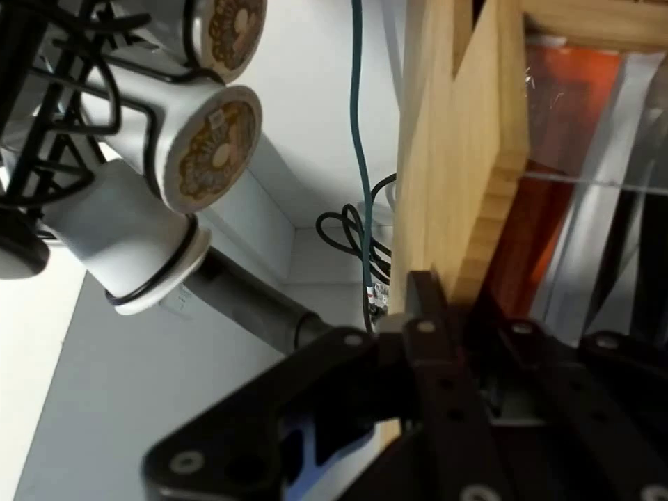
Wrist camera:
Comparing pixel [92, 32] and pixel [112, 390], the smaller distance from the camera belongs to pixel [92, 32].
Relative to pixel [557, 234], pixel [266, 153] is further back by 56.5 cm.
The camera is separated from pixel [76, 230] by 18.7 cm.
